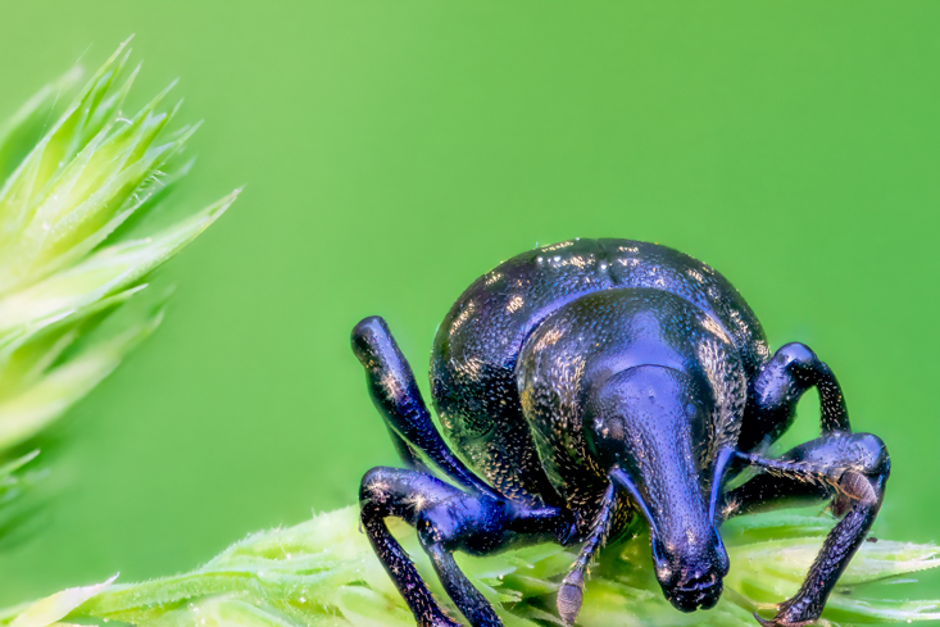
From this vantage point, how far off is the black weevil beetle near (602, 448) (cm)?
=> The black weevil beetle near (602, 448) sits about 3.0 cm away.
